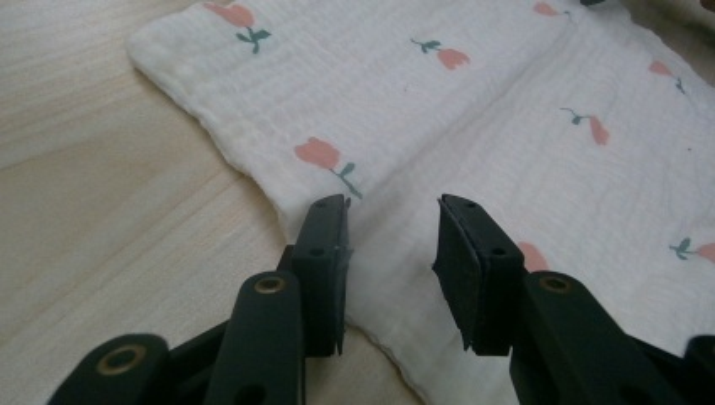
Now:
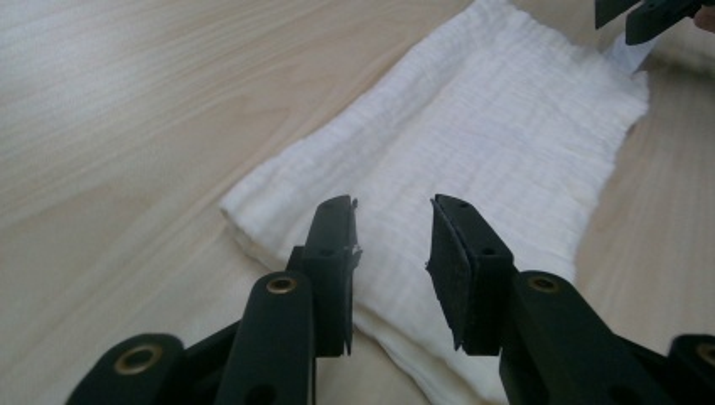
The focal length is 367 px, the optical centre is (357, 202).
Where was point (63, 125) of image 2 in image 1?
[43, 52]
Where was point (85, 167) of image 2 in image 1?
[69, 113]
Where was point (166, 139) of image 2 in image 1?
[181, 87]
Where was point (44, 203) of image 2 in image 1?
[7, 156]
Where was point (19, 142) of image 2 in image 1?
out of view
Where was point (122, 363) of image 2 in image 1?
on the gripper
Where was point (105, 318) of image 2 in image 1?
[80, 330]
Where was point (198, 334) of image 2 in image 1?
hidden
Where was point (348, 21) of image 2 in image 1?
out of view
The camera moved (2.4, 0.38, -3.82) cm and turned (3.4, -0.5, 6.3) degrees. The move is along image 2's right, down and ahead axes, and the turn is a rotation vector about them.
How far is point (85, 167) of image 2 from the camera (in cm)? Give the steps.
In image 1: (69, 113)
Lens distortion: small
Corrected for the turn = (69, 113) rotated by (-3.4, 0.5, -6.3) degrees = (70, 167)
Disparity in x = 70 - 85 = -15 px
Pixels from centre = 70 - 357 = -287 px
Depth = (focal length * move right - pixels from centre * move ahead) / disparity = (367 * 2.4 - (-287) * (-3.82)) / (-15) = (880.8 - 1096.34) / (-15) = -215.54 / (-15) = 14.4 cm
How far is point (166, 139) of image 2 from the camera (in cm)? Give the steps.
In image 1: (181, 87)
Lens distortion: small
Corrected for the turn = (181, 87) rotated by (-3.4, 0.5, -6.3) degrees = (177, 130)
Disparity in x = 177 - 166 = 11 px
Pixels from centre = 177 - 357 = -180 px
Depth = (focal length * move right - pixels from centre * move ahead) / disparity = (367 * 2.4 - (-180) * (-3.82)) / 11 = (880.8 - 687.6) / 11 = 193.2 / 11 = 17.6 cm
